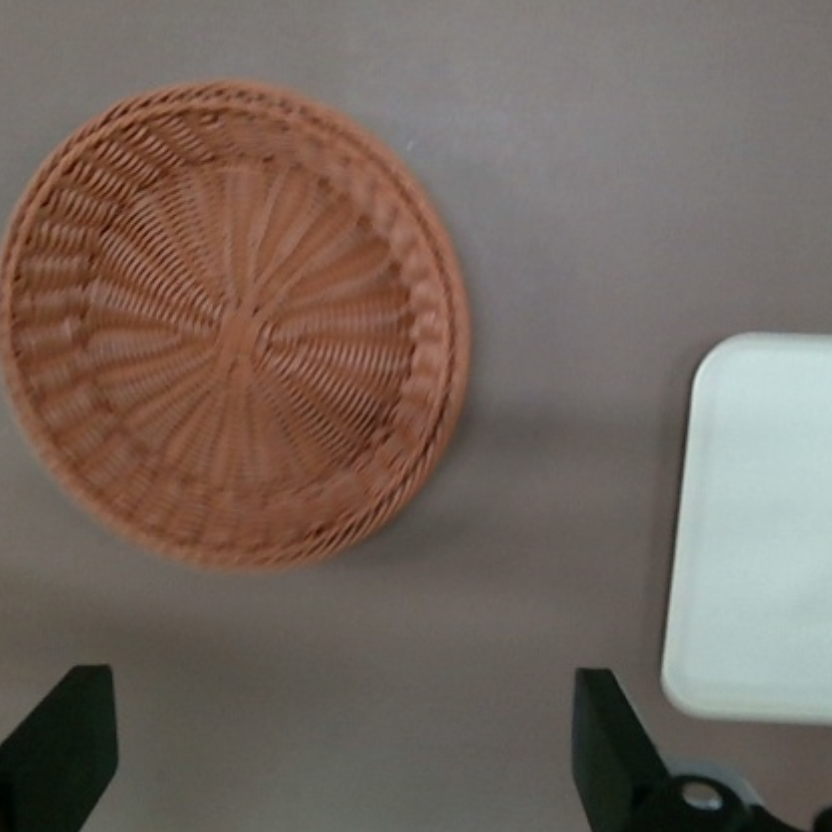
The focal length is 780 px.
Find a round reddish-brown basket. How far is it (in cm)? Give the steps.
Location: (231, 315)
Opposite edges: (231, 83), (231, 568)
Span in pixels = 568 - 83 = 485 px
Real span ~ 29.0 cm
Distance = focal length * real span / span in pixels = 780 * 29.0 / 485 = 46.6 cm
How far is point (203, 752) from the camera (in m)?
0.59
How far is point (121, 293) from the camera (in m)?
0.51
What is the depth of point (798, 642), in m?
0.54
